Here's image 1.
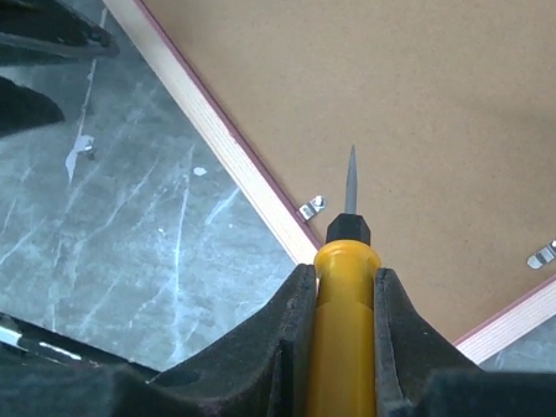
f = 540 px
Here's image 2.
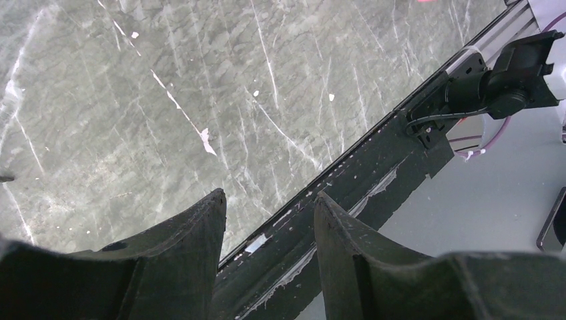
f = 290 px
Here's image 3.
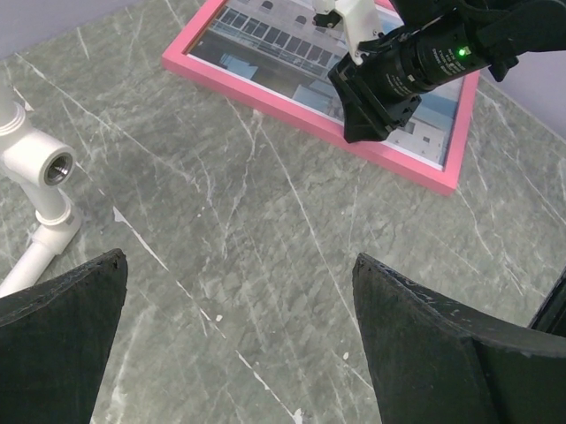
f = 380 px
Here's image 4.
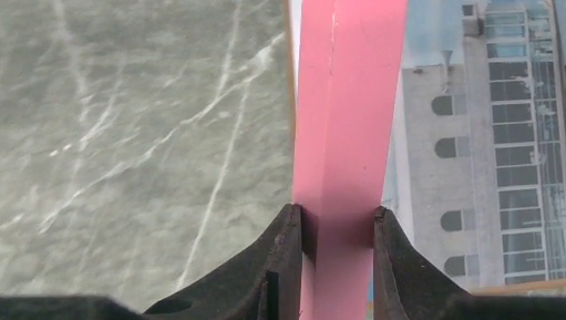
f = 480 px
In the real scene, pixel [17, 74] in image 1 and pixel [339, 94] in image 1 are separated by 21.4 cm, point to point.
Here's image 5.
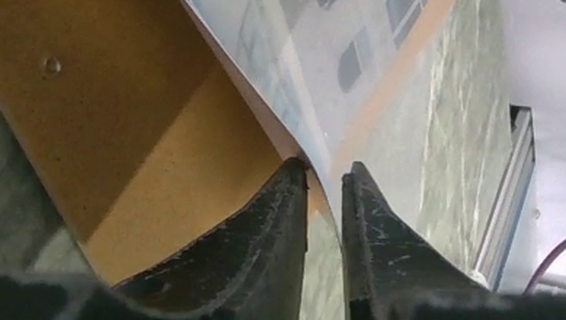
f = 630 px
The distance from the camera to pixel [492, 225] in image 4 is 37.6 cm.
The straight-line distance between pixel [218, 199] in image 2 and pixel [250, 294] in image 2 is 26.6 cm.
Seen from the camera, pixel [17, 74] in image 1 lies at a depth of 37.5 cm.
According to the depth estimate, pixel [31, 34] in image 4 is 40.1 cm from the camera.
